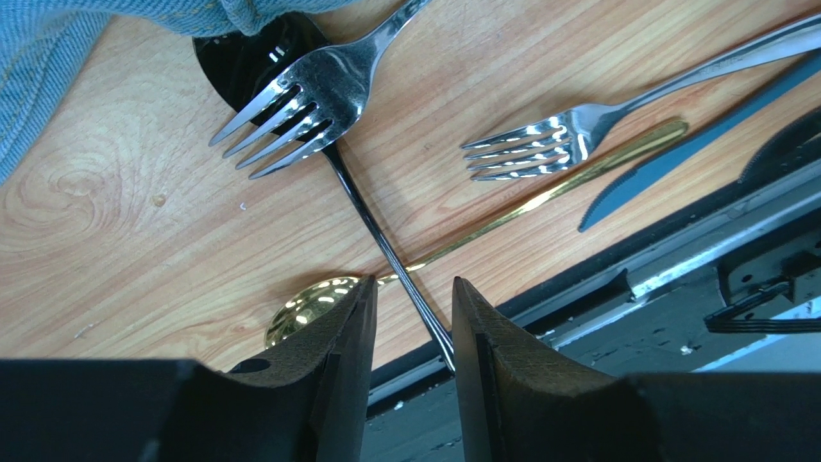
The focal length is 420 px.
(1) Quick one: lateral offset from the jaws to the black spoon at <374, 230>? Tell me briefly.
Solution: Roughly 2 centimeters left.
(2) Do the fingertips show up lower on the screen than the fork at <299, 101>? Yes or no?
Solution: Yes.
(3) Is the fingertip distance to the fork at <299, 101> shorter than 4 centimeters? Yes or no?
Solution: No
